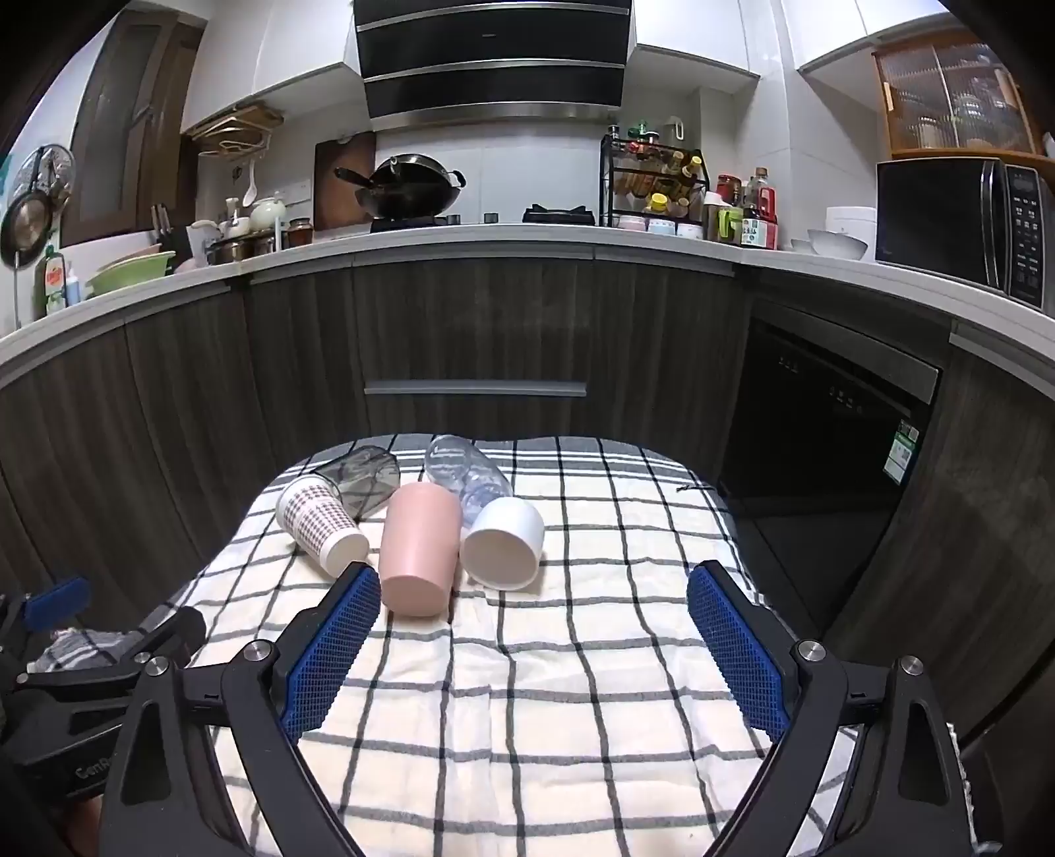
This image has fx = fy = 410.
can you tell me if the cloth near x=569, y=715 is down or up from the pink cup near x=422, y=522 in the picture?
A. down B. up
A
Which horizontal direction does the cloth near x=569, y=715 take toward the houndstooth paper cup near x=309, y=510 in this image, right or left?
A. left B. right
A
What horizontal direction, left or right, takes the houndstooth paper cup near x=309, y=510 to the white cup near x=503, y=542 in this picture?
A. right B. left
A
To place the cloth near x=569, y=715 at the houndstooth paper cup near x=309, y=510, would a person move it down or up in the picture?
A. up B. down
A
